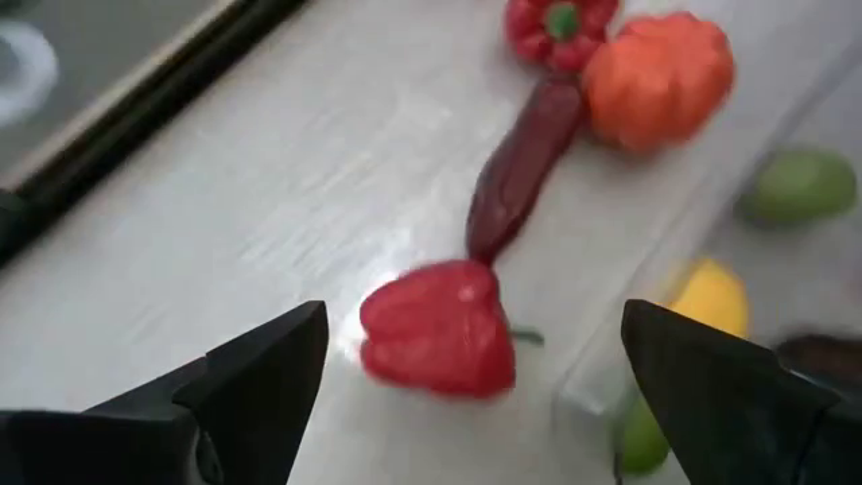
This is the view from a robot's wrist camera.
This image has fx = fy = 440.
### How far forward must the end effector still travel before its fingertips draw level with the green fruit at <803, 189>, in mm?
~139 mm

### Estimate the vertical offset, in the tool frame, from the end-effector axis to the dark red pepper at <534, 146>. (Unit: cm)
up 2.4 cm

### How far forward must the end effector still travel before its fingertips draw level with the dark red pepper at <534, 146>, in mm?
~160 mm

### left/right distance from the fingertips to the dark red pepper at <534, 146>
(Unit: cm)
right 4.6 cm

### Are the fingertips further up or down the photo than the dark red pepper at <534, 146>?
down

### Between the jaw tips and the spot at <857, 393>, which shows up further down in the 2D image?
the spot at <857, 393>

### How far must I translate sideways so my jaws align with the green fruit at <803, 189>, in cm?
right 19.2 cm

